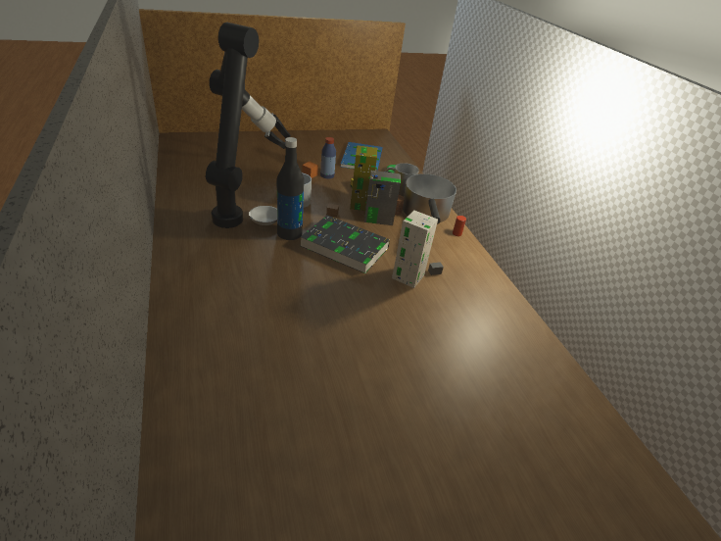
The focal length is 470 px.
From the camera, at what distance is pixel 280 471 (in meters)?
0.857

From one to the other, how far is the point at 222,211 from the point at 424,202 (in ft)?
2.073

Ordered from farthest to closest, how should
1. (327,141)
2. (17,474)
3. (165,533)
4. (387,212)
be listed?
(327,141) > (387,212) > (165,533) > (17,474)

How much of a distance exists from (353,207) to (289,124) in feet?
2.195

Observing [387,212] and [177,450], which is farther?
[387,212]

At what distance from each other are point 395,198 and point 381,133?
75.8 centimetres

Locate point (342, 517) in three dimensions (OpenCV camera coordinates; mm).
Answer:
(-31, 422, 806)

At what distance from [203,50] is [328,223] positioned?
890 millimetres

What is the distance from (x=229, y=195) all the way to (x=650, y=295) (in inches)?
46.13

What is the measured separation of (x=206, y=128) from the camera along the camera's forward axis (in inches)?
76.43

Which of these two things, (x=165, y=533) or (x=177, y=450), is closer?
(x=165, y=533)

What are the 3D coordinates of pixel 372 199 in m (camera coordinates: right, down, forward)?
(0.038, -0.224, 1.486)

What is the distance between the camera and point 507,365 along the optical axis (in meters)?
1.121

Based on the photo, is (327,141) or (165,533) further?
(327,141)

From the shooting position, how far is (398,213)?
1.594 meters

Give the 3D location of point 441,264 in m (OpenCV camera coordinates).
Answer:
(0.232, -0.019, 1.361)

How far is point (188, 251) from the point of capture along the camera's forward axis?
1325mm

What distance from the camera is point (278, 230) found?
4.644ft

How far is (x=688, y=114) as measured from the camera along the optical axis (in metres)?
1.072

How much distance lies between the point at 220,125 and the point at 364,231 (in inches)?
19.88

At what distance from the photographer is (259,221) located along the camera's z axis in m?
1.474

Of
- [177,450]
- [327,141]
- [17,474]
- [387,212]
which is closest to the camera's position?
[17,474]

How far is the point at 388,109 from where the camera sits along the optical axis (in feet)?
6.958
